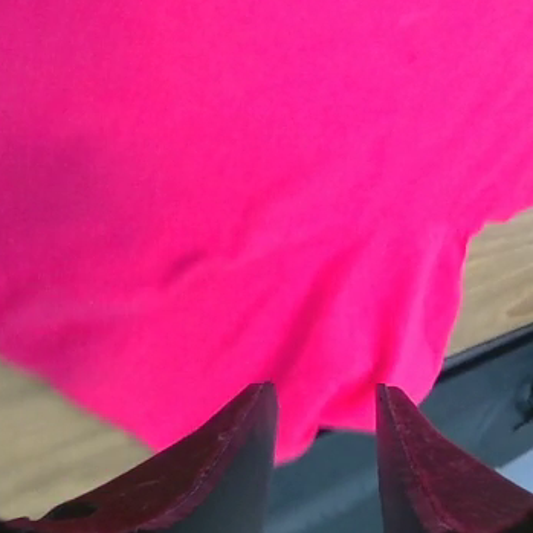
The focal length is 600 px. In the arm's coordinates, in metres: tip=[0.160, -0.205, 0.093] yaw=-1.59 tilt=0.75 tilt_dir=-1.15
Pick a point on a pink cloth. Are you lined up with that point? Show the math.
Pink cloth: at (182, 177)
Spot straight below the gripper: (171, 274)
Offset right in the picture ≈ 0.008 m
Offset up in the picture ≈ 0.033 m
Picture right, in the arm's axes = (cos(yaw), sin(yaw)) = (cos(-1.59), sin(-1.59)) = (-0.019, -1.000)
Picture up, in the arm's axes = (-sin(yaw), cos(yaw)) = (1.000, -0.019)
Move = offset right × picture right + offset up × picture up = 0.008 × (-0.019, -1.000) + 0.033 × (1.000, -0.019) = (0.033, -0.009) m
New position = tip + move = (0.160, -0.205) + (0.033, -0.009) = (0.193, -0.214) m
Distance to move = √(0.033² + (-0.009)²) = 0.034 m
Lined up (within 0.02 m)? 0.034 ≥ 0.02, so no
